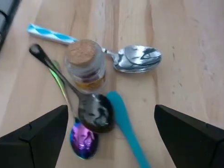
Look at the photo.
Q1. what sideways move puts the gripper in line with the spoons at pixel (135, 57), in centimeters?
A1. 3.4 cm to the right

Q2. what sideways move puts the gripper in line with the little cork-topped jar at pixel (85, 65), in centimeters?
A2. 2.1 cm to the left

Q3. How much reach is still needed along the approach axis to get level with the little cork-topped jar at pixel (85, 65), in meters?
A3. 0.039 m

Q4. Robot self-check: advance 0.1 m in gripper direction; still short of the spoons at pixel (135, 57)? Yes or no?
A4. No

